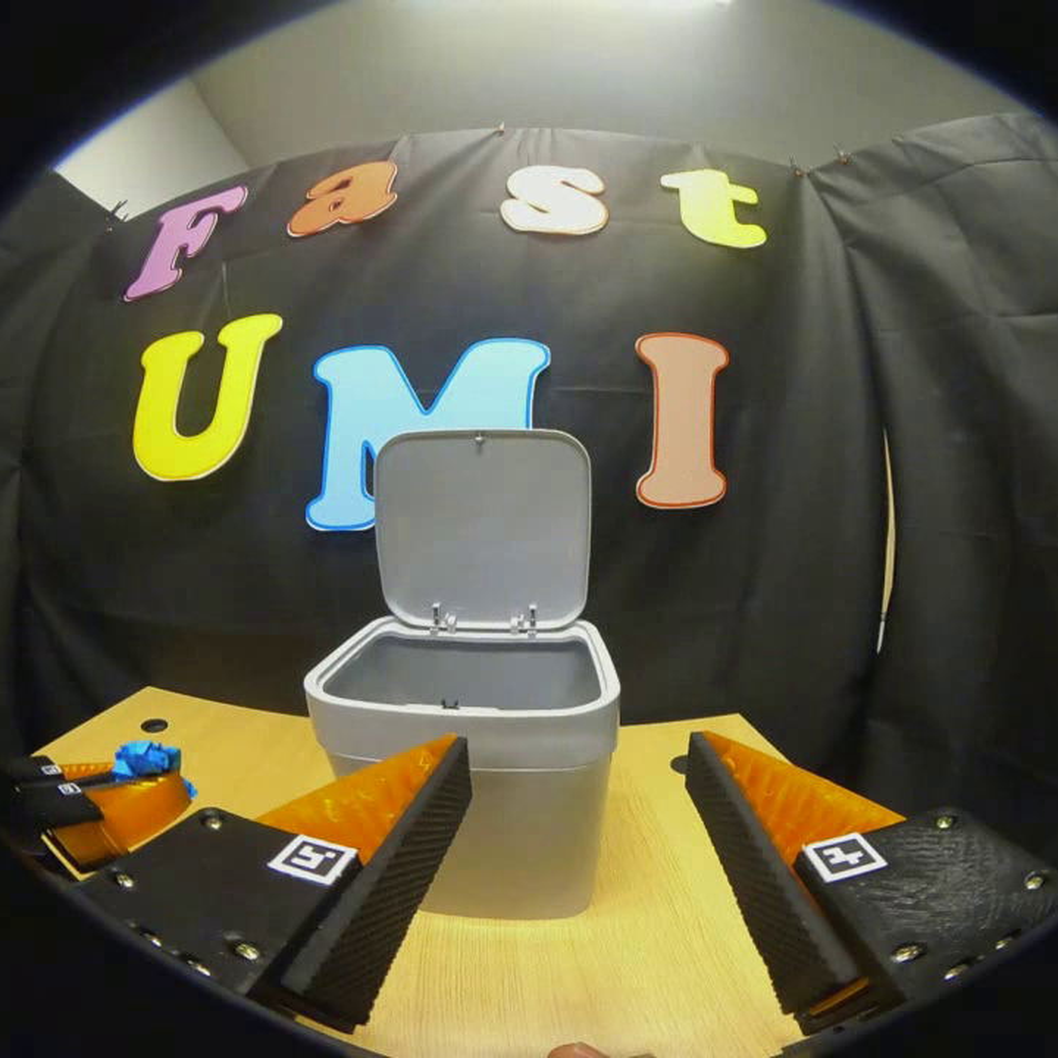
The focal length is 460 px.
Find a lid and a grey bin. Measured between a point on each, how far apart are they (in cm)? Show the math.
Lid: pixel (479, 490), depth ≈ 37.9 cm
Grey bin: pixel (487, 666), depth ≈ 41.1 cm
Gap in the image plane ≈ 17.9 cm
Depth gap = 41.1 - 37.9 = 3.2 cm
Straight-line distance = √(gap in the image plane² + depth gap²) = √(17.9² + 3.2²) = 18.2 cm
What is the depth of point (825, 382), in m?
0.649
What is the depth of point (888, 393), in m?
0.591
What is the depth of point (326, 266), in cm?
53.9
